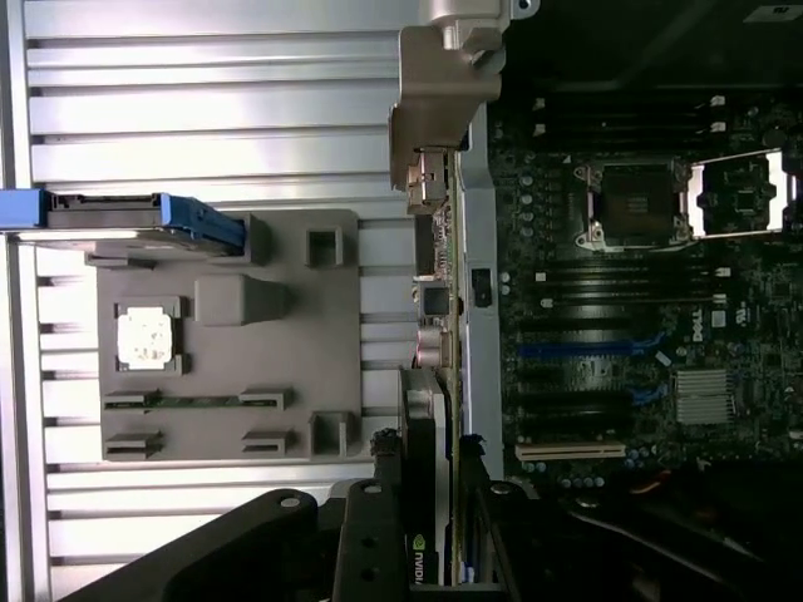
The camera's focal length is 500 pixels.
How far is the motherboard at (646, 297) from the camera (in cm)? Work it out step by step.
Actual size ≈ 30.6 cm
Edges: (646, 94), (646, 469)
Size in the image = 469 - 94 = 375 px
Depth = focal length × actual size / size in the image = 500 × 30.6 / 375 = 40.8 cm
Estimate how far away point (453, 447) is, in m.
0.134
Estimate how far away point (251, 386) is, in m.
0.412
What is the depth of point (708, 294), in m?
0.401
